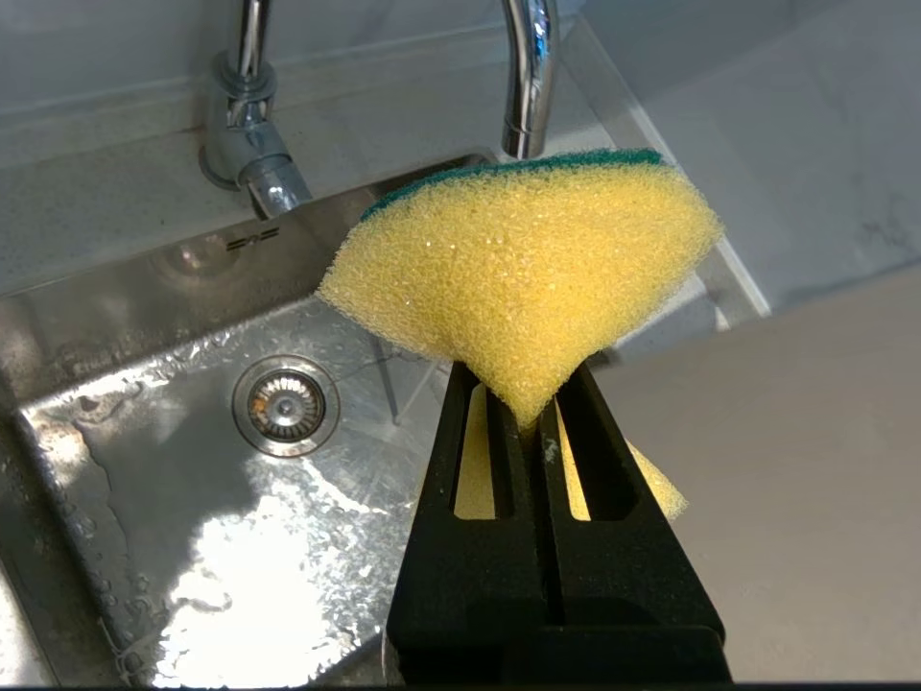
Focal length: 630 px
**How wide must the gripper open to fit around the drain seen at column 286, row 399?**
11 centimetres.

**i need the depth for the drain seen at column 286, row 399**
66 centimetres.

